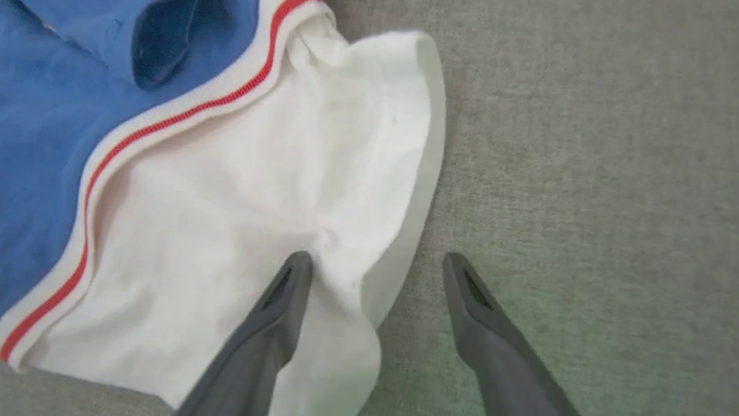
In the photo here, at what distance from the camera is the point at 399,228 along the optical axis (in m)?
0.10

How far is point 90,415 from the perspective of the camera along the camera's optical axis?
11.8 centimetres

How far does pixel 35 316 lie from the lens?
0.12 m

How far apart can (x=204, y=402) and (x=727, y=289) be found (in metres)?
0.14

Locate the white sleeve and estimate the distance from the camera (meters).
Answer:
(232, 197), 0.118 meters

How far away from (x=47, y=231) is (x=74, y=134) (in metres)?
0.04

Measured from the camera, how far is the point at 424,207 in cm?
11.1

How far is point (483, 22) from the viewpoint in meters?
0.13

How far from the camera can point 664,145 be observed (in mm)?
108

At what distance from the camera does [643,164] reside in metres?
0.11

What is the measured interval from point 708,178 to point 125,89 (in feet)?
0.67

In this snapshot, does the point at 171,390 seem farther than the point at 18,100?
No

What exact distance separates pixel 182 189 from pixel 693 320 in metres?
0.17

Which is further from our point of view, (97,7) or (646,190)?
(97,7)

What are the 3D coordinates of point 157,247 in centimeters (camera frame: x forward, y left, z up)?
(12.1, 7.4, -1.4)

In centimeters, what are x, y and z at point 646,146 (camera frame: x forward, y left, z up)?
(10.9, -8.9, 2.0)

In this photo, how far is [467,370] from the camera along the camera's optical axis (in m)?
0.10
